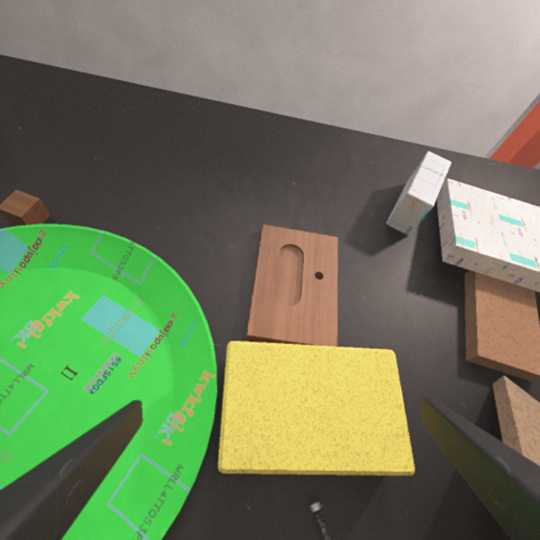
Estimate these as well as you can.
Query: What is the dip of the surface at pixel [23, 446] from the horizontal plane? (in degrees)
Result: 0°
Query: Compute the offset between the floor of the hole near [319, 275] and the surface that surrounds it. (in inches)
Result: 0.3 inches
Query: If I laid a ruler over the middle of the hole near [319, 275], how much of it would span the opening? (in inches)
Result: 0.3 inches
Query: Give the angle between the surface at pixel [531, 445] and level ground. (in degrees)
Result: 35°
